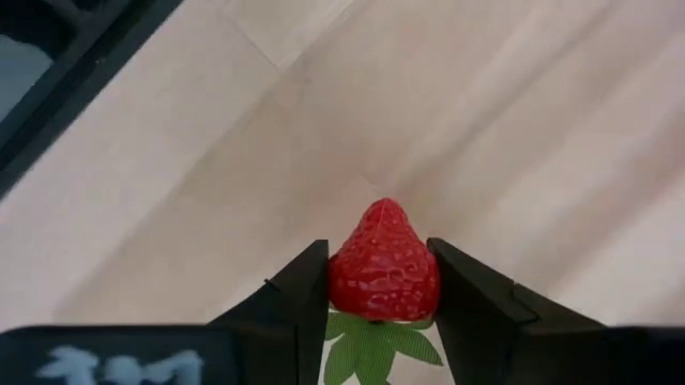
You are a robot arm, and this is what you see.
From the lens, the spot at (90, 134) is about 13.1 cm away.
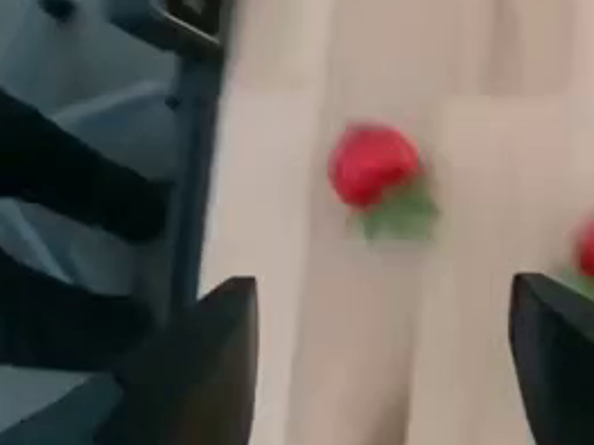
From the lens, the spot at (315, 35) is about 28.8 cm away.
